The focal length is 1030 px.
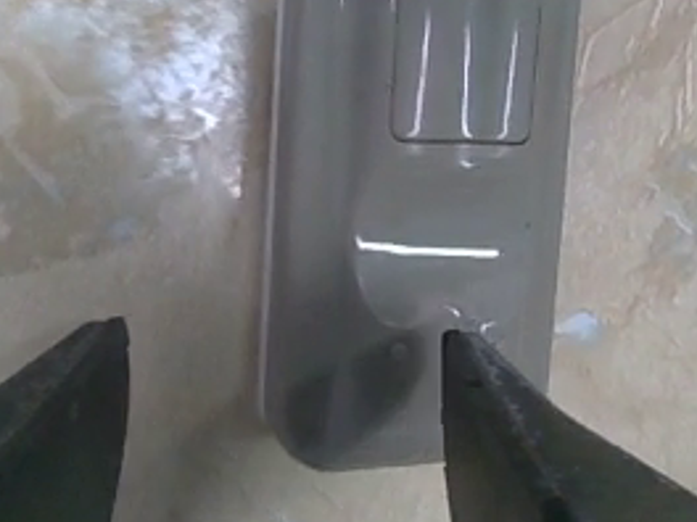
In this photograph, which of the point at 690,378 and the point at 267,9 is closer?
the point at 267,9

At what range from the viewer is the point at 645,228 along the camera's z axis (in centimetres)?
19.8

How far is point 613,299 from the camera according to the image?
19.9 centimetres

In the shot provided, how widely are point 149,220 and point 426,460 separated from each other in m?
0.060

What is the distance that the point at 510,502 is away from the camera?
94mm

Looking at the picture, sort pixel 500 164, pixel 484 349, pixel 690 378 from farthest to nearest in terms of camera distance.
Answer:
pixel 690 378 > pixel 500 164 > pixel 484 349

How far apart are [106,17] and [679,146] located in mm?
110

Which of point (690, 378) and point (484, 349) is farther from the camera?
point (690, 378)

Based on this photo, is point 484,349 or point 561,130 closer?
point 484,349

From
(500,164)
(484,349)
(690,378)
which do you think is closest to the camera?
(484,349)

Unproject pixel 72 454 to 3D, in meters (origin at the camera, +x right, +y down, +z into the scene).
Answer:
(-0.030, 0.021, 0.115)

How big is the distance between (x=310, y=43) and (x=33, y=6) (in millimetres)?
42

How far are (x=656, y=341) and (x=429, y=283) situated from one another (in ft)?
0.216

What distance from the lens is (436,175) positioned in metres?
0.157

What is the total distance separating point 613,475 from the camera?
9.4 centimetres

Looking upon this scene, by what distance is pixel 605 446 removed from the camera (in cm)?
10.2

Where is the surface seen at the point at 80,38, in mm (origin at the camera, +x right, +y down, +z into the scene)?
(-41, -34, 155)

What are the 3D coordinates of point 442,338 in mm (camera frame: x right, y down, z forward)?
(14, 11, 151)

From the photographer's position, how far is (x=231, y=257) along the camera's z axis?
0.561 feet

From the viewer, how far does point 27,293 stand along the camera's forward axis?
16.1 centimetres

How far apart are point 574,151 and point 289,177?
0.196 feet

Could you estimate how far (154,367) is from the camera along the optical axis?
0.560 ft
